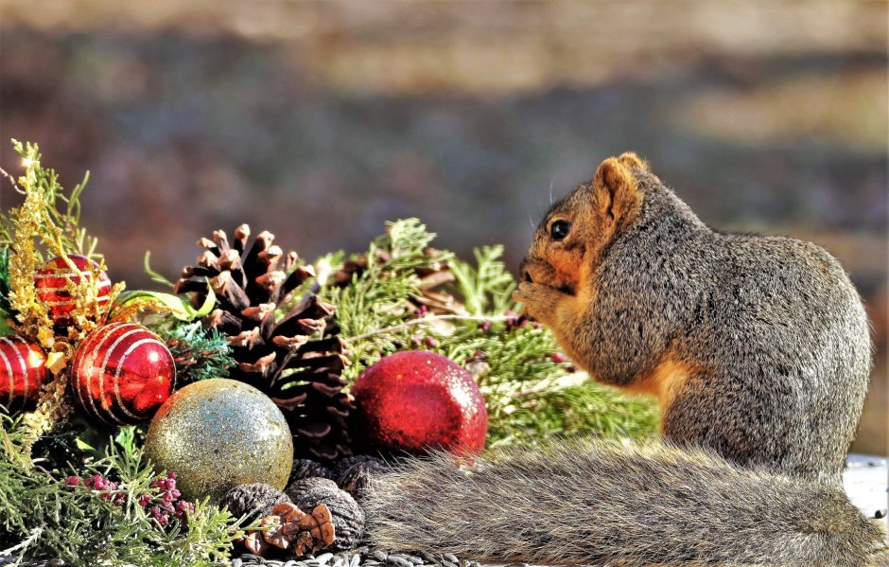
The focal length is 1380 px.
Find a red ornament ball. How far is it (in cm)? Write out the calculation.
Location: (420, 404)
Opposite edges: (352, 389), (487, 419)
Span in the image = sqrt((487 - 352)^2 + (419 - 389)^2) = 138 px
Actual span: about 5.8 cm
Depth = focal length * actual span / span in the image = 1380 * 5.8 / 138 = 58.0 cm
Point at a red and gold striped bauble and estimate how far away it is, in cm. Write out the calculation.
Location: (122, 373)
Opposite edges: (72, 389), (172, 357)
Span in the image = sqrt((172 - 72)^2 + (389 - 357)^2) = 105 px
Actual span: about 4.0 cm
Depth = focal length * actual span / span in the image = 1380 * 4.0 / 105 = 52.6 cm
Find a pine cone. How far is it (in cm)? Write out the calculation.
Location: (276, 340)
Opposite edges: (216, 232), (346, 455)
Span in the image = sqrt((346 - 216)^2 + (455 - 232)^2) = 258 px
Actual span: about 11.0 cm
Depth = focal length * actual span / span in the image = 1380 * 11.0 / 258 = 58.8 cm
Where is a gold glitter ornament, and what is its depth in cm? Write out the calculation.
Location: (220, 438)
Opposite edges: (148, 433), (292, 446)
Span in the image = sqrt((292 - 148)^2 + (446 - 433)^2) = 145 px
Actual span: about 5.4 cm
Depth = focal length * actual span / span in the image = 1380 * 5.4 / 145 = 51.4 cm
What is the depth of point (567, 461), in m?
0.530
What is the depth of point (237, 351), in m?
0.581
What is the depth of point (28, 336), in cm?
53.1
